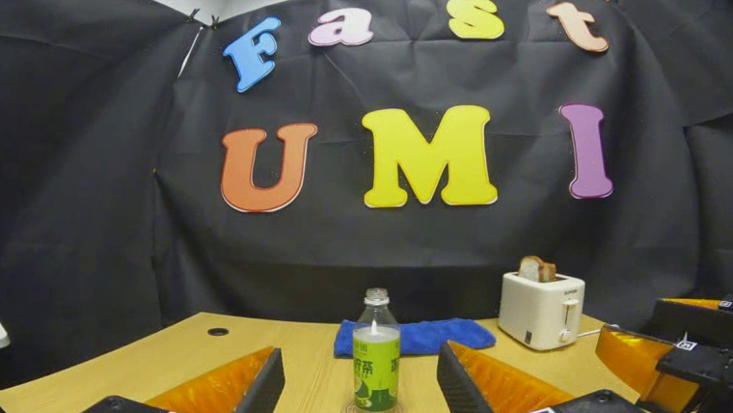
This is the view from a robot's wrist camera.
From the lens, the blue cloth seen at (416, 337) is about 54.9 cm away.
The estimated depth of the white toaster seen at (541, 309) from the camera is 45.9 cm.
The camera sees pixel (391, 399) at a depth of 30.1 cm.
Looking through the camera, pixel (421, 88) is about 77.3 cm away.
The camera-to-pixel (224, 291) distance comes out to 73.9 cm.
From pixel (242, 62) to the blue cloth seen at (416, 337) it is 109.6 cm.
